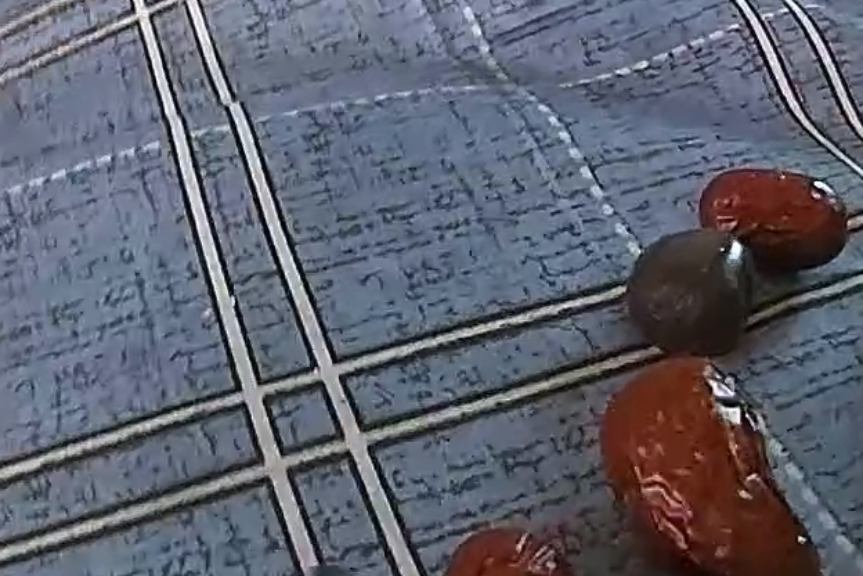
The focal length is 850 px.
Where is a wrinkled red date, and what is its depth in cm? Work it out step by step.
Pixel: (682, 439)
Edges: (639, 532), (767, 467)
Apparent span = √((767 - 639)² + (532 - 467)²) = 144 px
True span ≈ 2.2 cm
Depth = focal length · true span / apparent span = 850 · 2.2 / 144 = 13.0 cm
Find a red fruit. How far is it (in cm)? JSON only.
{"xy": [789, 220], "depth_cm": 16.6}
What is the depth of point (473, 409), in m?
0.151
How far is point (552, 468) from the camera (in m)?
0.145
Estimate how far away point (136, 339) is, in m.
0.156
